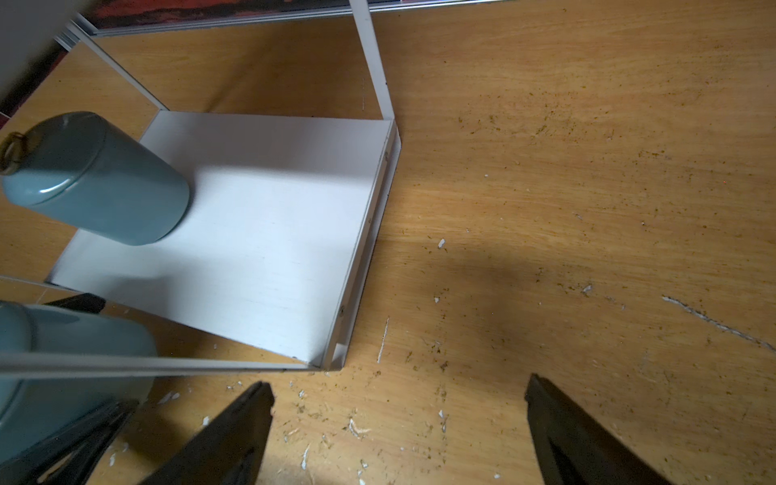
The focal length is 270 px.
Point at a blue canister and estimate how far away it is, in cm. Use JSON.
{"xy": [79, 172], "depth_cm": 17.6}
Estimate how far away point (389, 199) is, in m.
0.255
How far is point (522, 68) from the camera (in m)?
0.283
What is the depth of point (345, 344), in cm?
20.6
